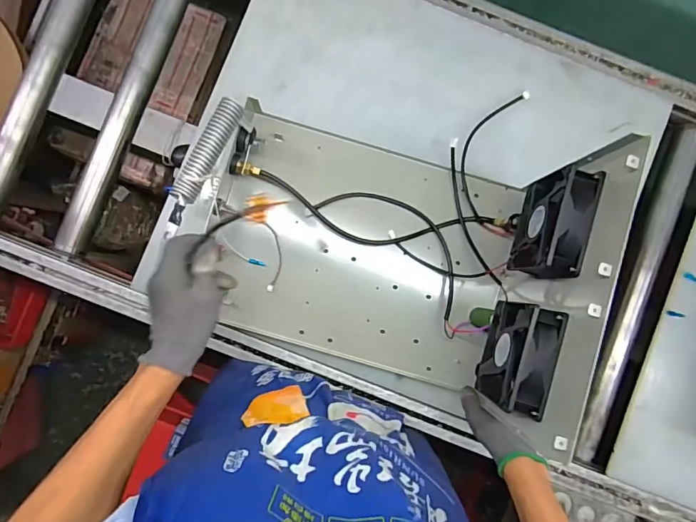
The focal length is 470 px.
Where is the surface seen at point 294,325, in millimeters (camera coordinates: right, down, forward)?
(-82, 99, 724)

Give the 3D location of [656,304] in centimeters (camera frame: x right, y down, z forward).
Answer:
(50.4, 7.2, 77.1)

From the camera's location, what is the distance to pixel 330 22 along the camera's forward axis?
764 mm

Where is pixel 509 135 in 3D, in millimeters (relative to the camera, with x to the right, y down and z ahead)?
(264, -205, 772)

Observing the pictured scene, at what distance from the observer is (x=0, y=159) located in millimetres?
752

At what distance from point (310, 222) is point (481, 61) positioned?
375mm

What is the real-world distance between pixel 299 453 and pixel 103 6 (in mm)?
1214

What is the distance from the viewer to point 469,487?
51.91 inches

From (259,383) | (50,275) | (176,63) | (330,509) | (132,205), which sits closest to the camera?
(330,509)

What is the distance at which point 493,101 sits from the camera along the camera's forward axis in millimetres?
749

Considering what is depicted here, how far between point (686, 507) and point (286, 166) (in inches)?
32.72

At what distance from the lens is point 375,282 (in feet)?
2.398

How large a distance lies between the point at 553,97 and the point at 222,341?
2.147 feet

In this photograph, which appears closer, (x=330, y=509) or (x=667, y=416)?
(x=330, y=509)

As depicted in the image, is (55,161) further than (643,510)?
Yes

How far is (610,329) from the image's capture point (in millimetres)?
790

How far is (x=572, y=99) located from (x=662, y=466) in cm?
60.6

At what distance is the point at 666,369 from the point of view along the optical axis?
75.2cm

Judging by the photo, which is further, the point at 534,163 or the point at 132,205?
the point at 132,205

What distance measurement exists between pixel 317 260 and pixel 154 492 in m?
0.429

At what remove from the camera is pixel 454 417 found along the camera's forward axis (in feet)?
2.371

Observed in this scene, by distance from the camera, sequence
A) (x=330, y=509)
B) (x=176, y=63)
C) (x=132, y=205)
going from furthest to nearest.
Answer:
1. (x=132, y=205)
2. (x=176, y=63)
3. (x=330, y=509)

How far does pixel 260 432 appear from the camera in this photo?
40.2 centimetres
